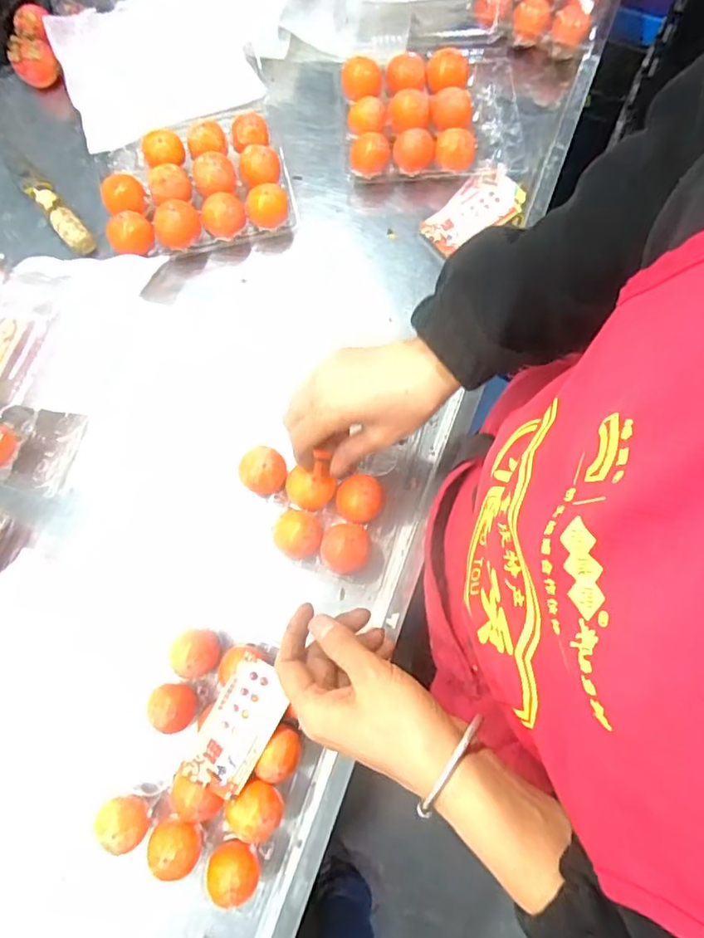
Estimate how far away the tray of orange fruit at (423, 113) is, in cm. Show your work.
Opposite edges: (340, 71), (506, 71)
True size ≈ 18.2 cm
Size in the image = 506 - 340 = 166 px
Focal length ≈ 570 px
Depth = focal length × true size / size in the image = 570 × 18.2 / 166 = 62.5 cm
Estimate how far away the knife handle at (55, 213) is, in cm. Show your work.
Opposite edges: (28, 180), (92, 255)
True size ≈ 10.4 cm
Size in the image = √((92 - 28)² + (255 - 180)²) = 99 px
Depth = focal length × true size / size in the image = 570 × 10.4 / 99 = 59.9 cm
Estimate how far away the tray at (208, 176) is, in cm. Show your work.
Opposite edges: (103, 206), (283, 167)
True size ≈ 19.4 cm
Size in the image = √((283 - 103)² + (206 - 167)²) = 184 px
Depth = focal length × true size / size in the image = 570 × 19.4 / 184 = 60.1 cm
